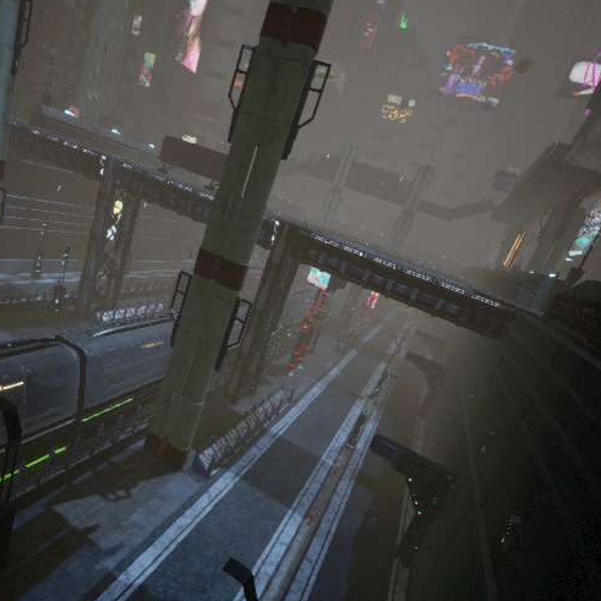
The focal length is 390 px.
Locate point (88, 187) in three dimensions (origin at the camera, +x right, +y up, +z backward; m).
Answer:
(-22.36, 11.76, -40.60)

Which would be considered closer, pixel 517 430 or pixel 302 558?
pixel 517 430

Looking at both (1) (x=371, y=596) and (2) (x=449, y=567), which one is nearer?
(2) (x=449, y=567)

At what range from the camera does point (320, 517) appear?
18200 millimetres

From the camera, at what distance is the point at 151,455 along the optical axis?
59.0ft

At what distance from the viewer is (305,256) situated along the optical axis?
2283 centimetres

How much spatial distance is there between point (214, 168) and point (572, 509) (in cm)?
2914

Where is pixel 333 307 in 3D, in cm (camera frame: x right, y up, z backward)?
(577, -150, -7156)

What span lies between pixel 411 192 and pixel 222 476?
2505 inches

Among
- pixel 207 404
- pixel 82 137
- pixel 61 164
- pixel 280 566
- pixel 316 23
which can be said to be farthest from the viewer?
pixel 82 137

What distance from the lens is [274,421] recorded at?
81.9 ft

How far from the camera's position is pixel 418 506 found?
16957mm

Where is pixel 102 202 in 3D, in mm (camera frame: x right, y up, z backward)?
(-14051, 6850, -27239)

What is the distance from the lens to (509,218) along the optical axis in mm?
68539

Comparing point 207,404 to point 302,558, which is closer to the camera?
point 302,558

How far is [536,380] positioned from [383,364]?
3313 centimetres

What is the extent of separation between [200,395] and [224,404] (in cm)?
828

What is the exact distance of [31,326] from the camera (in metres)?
25.4

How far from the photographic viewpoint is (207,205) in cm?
2430

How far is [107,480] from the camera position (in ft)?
51.5

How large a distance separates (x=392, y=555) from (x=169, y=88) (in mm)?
65358

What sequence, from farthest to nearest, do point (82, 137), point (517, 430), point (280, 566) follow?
point (82, 137) > point (280, 566) > point (517, 430)

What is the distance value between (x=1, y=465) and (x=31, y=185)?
30.5 meters
